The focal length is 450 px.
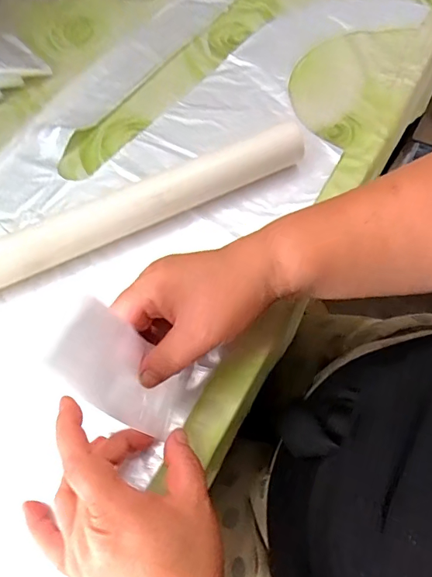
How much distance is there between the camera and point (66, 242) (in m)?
0.385

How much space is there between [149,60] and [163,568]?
49.3 centimetres

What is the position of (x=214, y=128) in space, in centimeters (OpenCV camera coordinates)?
(-0.1, -16.4, 47.6)

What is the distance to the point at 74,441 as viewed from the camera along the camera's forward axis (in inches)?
10.40

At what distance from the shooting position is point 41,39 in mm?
536

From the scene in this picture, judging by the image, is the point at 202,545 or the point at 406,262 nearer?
the point at 202,545

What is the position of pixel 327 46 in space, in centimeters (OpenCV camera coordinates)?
(12.5, -26.8, 51.7)

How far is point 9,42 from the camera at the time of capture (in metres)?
0.521

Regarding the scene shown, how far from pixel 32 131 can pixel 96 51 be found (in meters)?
0.125

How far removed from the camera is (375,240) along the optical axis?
0.291 meters

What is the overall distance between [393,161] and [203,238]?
70.7 cm

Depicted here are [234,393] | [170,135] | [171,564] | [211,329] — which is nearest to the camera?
[171,564]

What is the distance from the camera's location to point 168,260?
307 mm

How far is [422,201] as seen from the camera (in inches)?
11.62

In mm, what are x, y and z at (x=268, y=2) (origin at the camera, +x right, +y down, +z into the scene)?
(63, -333, 550)

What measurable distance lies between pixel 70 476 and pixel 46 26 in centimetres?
51.3

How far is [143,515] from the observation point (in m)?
0.248

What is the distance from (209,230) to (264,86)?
0.186m

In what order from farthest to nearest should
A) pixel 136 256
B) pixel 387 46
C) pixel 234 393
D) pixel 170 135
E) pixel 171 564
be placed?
pixel 387 46 > pixel 170 135 > pixel 136 256 > pixel 234 393 > pixel 171 564

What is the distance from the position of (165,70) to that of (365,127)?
0.731 ft

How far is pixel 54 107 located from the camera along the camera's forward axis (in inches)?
19.14

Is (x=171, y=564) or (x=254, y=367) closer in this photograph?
(x=171, y=564)

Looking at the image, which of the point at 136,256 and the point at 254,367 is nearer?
the point at 254,367
